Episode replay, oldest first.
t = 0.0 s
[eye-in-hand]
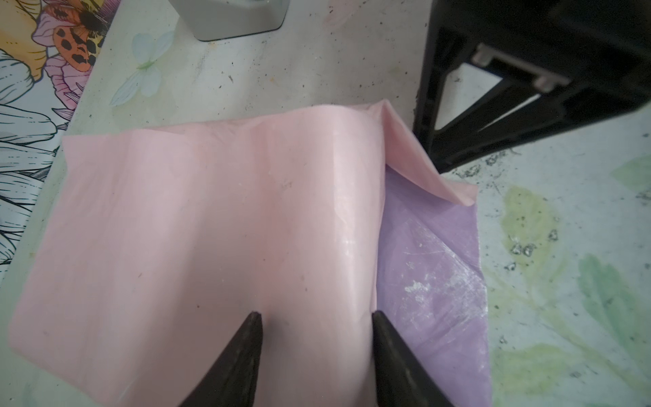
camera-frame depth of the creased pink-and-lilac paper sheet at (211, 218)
0.116 metres from the camera.

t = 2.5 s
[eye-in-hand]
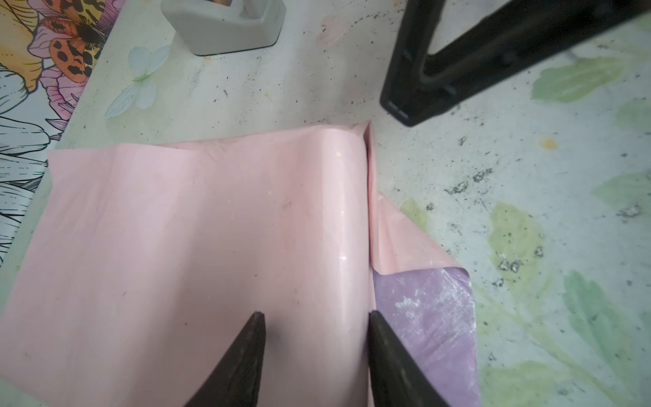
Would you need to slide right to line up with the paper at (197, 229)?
No.

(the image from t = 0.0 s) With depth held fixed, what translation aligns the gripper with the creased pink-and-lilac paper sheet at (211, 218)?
0.052 metres to the left and 0.026 metres up, roughly.

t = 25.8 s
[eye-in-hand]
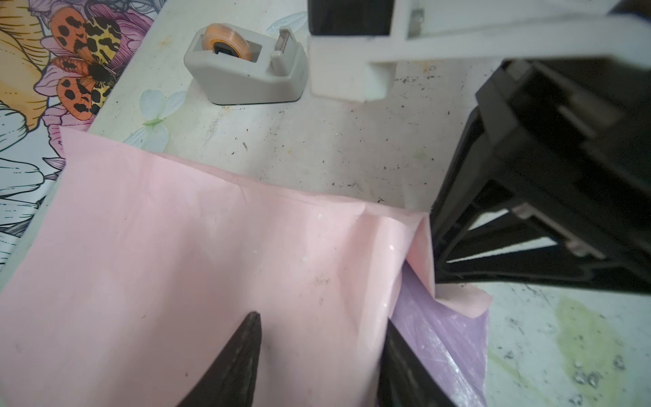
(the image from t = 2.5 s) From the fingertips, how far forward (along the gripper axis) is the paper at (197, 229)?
About 0.037 metres along the axis.

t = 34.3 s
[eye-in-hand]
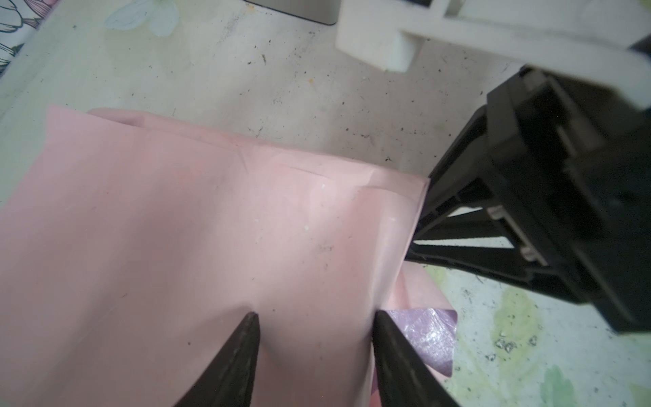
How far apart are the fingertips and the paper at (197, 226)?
approx 0.070 metres

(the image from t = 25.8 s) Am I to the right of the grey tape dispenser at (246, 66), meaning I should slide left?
Yes.

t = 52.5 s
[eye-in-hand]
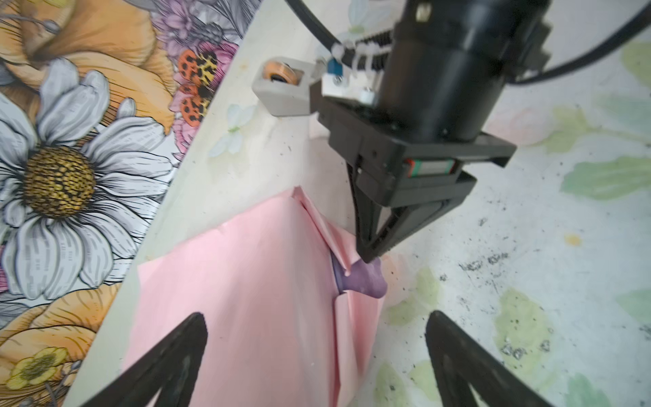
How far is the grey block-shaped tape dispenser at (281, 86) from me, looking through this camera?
Looks like 0.297 metres.

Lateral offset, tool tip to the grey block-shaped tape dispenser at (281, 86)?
Roughly 0.042 metres to the left for the grey block-shaped tape dispenser at (281, 86).

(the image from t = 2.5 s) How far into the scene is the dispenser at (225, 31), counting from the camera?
0.236 metres.

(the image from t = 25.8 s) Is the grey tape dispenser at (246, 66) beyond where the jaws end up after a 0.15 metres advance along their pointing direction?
Yes.

